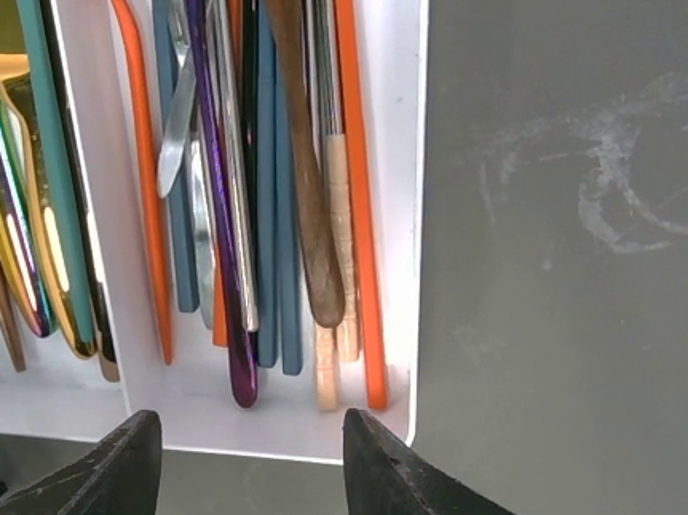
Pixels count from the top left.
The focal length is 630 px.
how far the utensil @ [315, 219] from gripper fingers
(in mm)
80
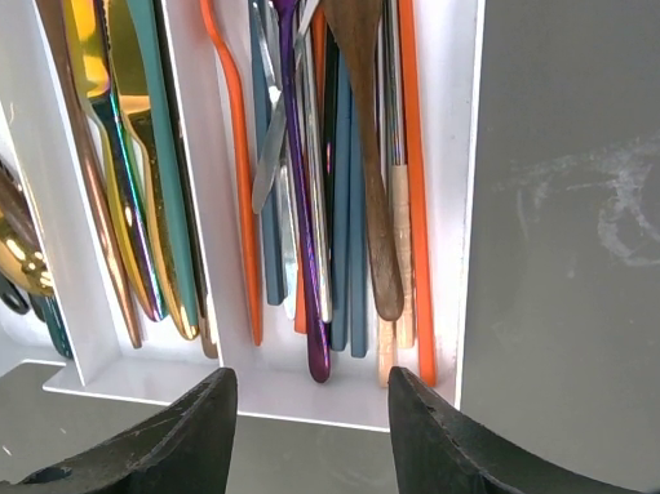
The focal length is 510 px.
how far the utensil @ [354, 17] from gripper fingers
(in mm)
123
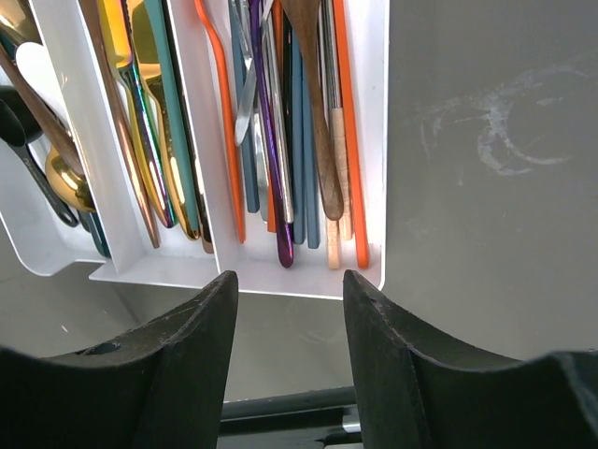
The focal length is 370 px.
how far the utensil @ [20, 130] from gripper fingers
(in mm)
211
